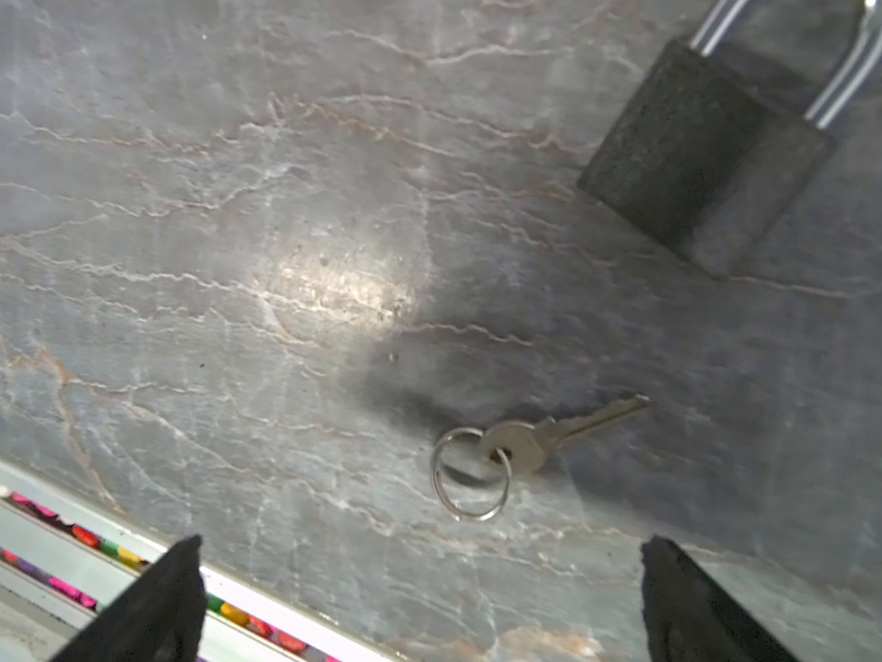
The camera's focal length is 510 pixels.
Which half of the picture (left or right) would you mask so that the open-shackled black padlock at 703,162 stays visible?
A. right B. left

B.

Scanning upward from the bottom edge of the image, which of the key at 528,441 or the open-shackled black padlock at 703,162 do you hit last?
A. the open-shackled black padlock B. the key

A.

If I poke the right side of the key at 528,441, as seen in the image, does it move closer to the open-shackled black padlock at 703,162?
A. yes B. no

B.

